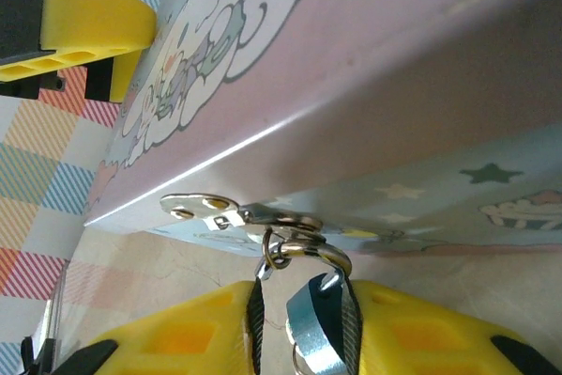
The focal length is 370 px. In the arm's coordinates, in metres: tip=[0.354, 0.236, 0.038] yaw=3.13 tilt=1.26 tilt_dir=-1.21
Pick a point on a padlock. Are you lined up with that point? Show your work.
Padlock: at (317, 333)
Going straight down, the gripper lands at: (326, 305)
Error right in the image ≈ -0.005 m
Error up in the image ≈ -0.006 m
Image right, in the arm's axes = (cos(yaw), sin(yaw)) = (cos(3.13), sin(3.13)) = (-1.000, 0.012)
Image up, in the arm's axes = (-sin(yaw), cos(yaw)) = (-0.012, -1.000)
Move = error right × image right + error up × image up = -0.005 × (-1.000, 0.012) + (-0.006) × (-0.012, -1.000) = (0.005, 0.006) m
New position = tip + move = (0.354, 0.236) + (0.005, 0.006) = (0.359, 0.242) m
Distance to move = √(0.005² + 0.006²) = 0.008 m
Lined up (within 0.02 m)? 0.008 < 0.02, so yes
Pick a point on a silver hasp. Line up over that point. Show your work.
Silver hasp: at (239, 211)
Going straight down, the gripper lands at: (326, 305)
Error right in the image ≈ 0.014 m, ignoring height (the point only appears left of the landing spot because of the viewpoint)
Error up in the image ≈ 0.010 m
Image right, in the arm's axes = (cos(yaw), sin(yaw)) = (cos(3.13), sin(3.13)) = (-1.000, 0.012)
Image up, in the arm's axes = (-sin(yaw), cos(yaw)) = (-0.012, -1.000)
Move = error right × image right + error up × image up = 0.014 × (-1.000, 0.012) + 0.010 × (-0.012, -1.000) = (-0.014, -0.010) m
New position = tip + move = (0.354, 0.236) + (-0.014, -0.010) = (0.340, 0.226) m
Distance to move = √((-0.014)² + (-0.010)²) = 0.017 m
Lined up before the move (within 0.02 m)? 0.017 < 0.02, so yes
